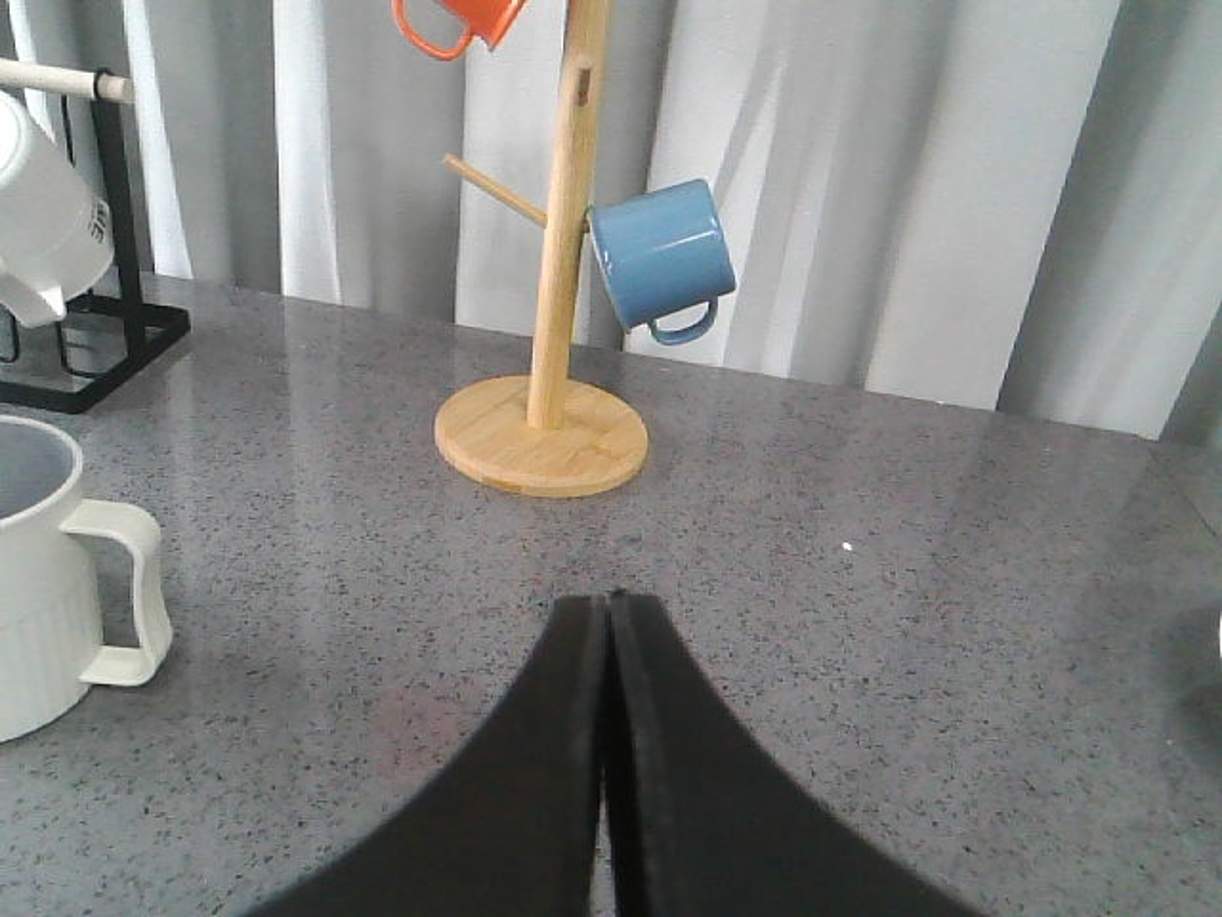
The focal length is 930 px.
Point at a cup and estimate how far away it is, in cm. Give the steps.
Pixel: (659, 243)
Edge pixels: (605, 284), (727, 251)
Size in pixels = √((727 − 605)² + (284 − 251)²) = 126 px
Physical size ≈ 6.8 cm
Depth = focal length × physical size / size in pixels = 930 × 6.8 / 126 = 50.2 cm
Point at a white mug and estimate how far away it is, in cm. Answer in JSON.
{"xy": [58, 247], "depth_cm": 50.1}
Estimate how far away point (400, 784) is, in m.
0.351
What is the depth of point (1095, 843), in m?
0.366
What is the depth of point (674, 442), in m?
0.597
